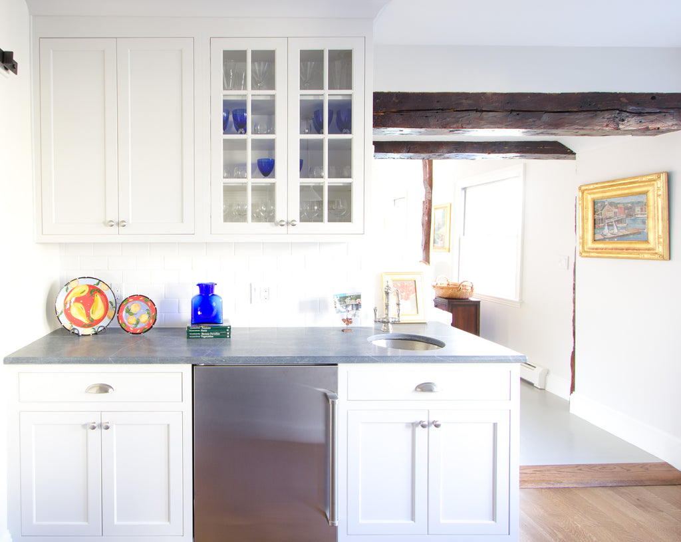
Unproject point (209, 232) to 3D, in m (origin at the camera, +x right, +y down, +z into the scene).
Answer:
(-0.63, -0.18, 2.13)

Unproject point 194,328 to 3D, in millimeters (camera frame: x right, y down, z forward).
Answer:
(-701, 275, 2139)

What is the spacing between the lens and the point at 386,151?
4012 millimetres

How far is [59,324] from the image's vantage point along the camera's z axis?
92.9 inches

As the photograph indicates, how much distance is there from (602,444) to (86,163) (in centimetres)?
364

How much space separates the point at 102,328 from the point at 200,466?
92 cm

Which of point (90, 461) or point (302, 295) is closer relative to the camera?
point (90, 461)

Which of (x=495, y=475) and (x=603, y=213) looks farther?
(x=603, y=213)

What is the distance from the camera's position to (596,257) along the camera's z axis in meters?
3.50

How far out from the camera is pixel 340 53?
7.02ft

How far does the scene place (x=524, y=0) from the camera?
85.4 inches

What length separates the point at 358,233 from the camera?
2160 mm

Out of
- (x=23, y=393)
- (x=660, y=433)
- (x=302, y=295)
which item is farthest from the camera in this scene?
(x=660, y=433)

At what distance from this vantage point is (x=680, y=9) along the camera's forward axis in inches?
88.6

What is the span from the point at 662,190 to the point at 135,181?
3180 mm

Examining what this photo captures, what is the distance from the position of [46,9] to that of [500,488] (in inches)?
116

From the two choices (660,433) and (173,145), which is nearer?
(173,145)

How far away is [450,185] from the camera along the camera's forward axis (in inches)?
240

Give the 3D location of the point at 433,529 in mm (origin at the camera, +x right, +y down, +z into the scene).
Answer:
(391, 1090, 1876)

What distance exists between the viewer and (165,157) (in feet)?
6.92

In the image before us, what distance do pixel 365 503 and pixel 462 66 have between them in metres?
2.42

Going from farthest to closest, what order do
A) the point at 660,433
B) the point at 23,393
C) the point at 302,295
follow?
the point at 660,433 > the point at 302,295 > the point at 23,393

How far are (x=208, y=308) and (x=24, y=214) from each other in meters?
0.92
